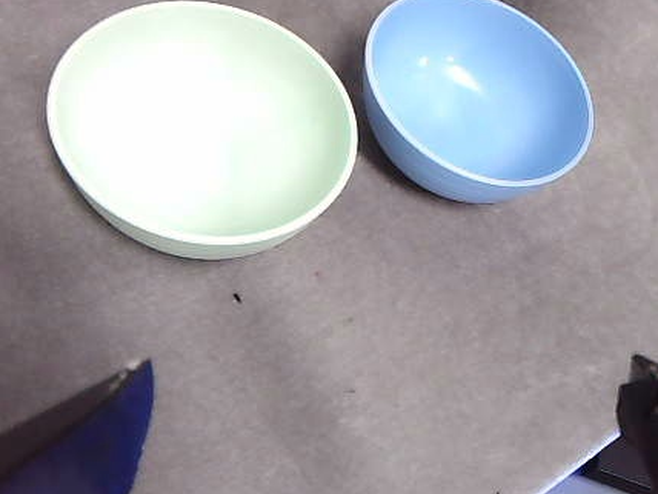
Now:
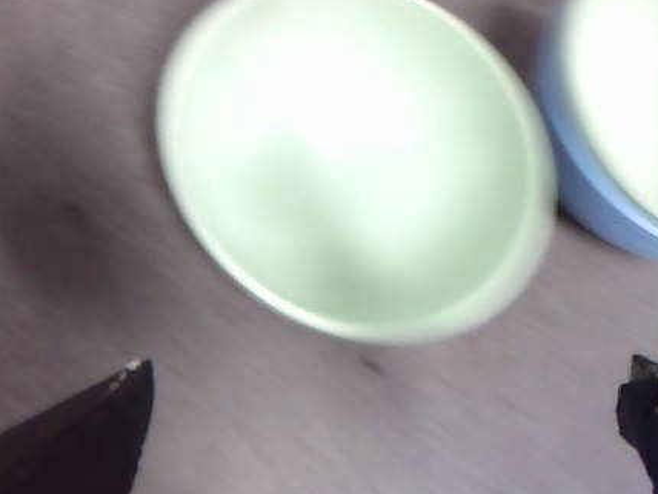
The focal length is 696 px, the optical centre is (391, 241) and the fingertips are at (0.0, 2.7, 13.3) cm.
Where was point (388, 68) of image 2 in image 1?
[242, 71]
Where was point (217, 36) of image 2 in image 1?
[91, 46]
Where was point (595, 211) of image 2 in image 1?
[410, 165]
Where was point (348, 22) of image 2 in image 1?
[204, 37]
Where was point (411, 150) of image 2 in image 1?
[265, 132]
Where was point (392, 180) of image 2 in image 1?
[251, 156]
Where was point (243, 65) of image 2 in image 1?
[119, 70]
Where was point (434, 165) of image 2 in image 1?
[282, 141]
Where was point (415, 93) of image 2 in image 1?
[265, 89]
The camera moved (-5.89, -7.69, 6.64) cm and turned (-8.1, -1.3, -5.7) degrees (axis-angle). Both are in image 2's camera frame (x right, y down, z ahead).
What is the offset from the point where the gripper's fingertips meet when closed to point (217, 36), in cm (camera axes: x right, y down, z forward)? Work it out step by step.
Same point in image 1: (91, 46)
Lens distortion: small
Without the rotation = (91, 46) rotated by (8.1, 1.3, 5.7) degrees = (120, -93)
Shift in y = -93 - 36 = -129 px
Pixels from centre = -93 - 241 = -334 px
Depth = (focal length * move down - pixels from centre * move ahead) / shift = (696 * (-7.69) - (-334) * 6.64) / (-129) = (-5352.24 - (-2217.76)) / (-129) = -3134.48 / (-129) = 24.3 cm
Right of the camera = (x - centre x) * depth / focal length = (217 - 391) * 24.3 / 696 = -6.1 cm
Down from the camera = (y - centre y) * depth / focal length = (36 - 241) * 24.3 / 696 = -7.2 cm
From the fingertips = (right, down, depth) - fingertips = (-6.1, -7.2, 24.3) - (0.0, 2.7, 13.3) = (-6.1, -9.9, 11.0) cm
If I closed now, would that point be between the fingertips? no
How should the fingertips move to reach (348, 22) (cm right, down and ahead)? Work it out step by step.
Same point in image 1: (204, 37)
Lens distortion: small
Without the rotation = (204, 37) rotated by (8.1, 1.3, 5.7) degrees = (238, -92)
Shift in y = -92 - 22 = -114 px
Pixels from centre = -92 - 241 = -333 px
Depth = (focal length * move down - pixels from centre * move ahead) / shift = (696 * (-7.69) - (-333) * 6.64) / (-114) = (-5352.24 - (-2211.12)) / (-114) = -3141.12 / (-114) = 27.6 cm
Right of the camera = (x - centre x) * depth / focal length = (348 - 391) * 27.6 / 696 = -1.7 cm
Down from the camera = (y - centre y) * depth / focal length = (22 - 241) * 27.6 / 696 = -8.7 cm
From the fingertips = (right, down, depth) - fingertips = (-1.7, -8.7, 27.6) - (0.0, 2.7, 13.3) = (-1.7, -11.4, 14.3) cm
If I closed now, would that point be between the fingertips? no
